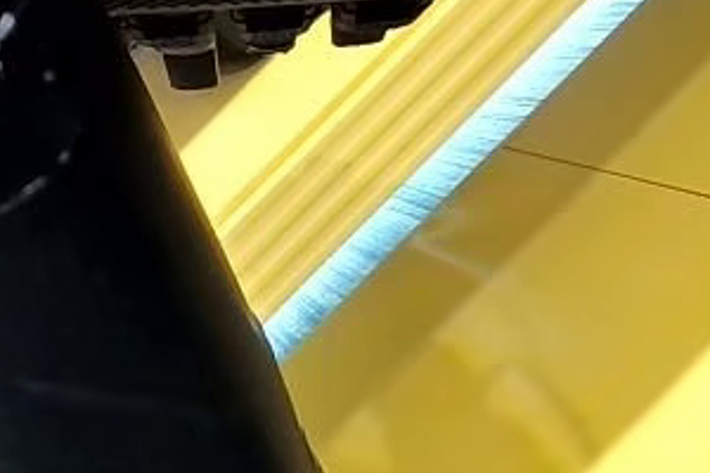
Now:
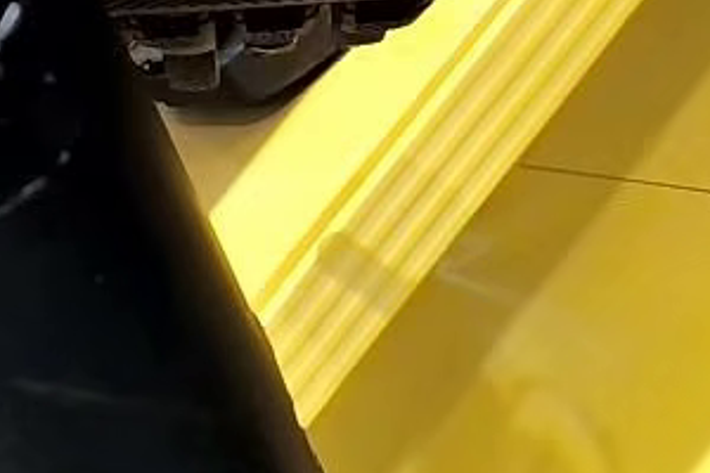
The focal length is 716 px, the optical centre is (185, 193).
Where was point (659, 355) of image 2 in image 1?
[602, 337]
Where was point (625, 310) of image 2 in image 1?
[579, 293]
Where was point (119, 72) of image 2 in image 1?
on the gripper
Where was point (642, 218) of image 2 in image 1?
[610, 207]
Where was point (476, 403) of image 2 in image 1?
[428, 365]
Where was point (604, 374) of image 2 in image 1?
[550, 350]
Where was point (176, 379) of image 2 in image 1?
on the gripper
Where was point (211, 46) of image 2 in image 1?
on the gripper
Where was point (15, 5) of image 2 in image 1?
on the gripper
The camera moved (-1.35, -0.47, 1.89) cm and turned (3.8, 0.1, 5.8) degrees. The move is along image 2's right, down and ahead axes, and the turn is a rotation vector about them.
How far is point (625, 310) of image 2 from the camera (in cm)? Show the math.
Match in image 1: (579, 293)
Lens distortion: small
Without the rotation = (579, 293) rotated by (-3.8, -0.1, -5.8) degrees = (592, 301)
Parallax in x = 592 - 625 = -33 px
Pixels from centre = 592 - 185 = 407 px
Depth = (focal length · move right - pixels from centre · move ahead) / parallax = (716 · (-1.35) - 407 · 1.89) / (-33) = (-966.6 - 769.23) / (-33) = -1735.83 / (-33) = 52.6 cm
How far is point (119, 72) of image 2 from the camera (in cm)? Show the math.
Match in image 1: it moves with the camera, so can't triangulate
Estimated depth ≈ 6.1 cm
